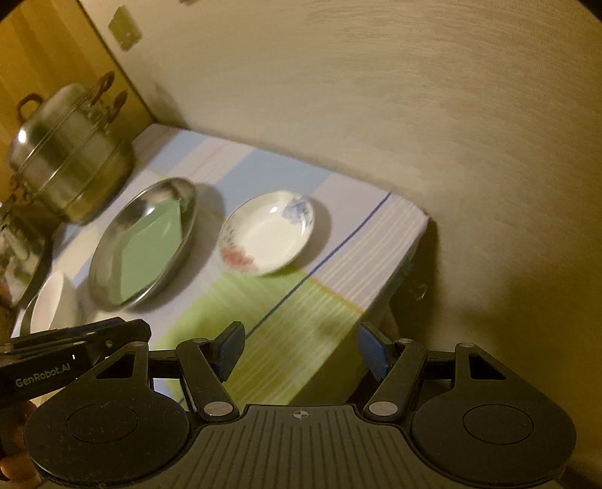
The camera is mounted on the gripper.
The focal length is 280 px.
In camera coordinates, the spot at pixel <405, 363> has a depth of 7.8 cm.
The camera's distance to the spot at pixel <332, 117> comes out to 25.2 cm.
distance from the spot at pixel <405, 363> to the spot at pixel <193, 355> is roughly 6.7 cm
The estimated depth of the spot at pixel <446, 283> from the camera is 32.4 cm.
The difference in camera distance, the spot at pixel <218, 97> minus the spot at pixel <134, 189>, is -12.6 cm.
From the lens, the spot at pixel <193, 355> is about 8.4 cm away.
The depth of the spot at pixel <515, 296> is 23.3 cm.
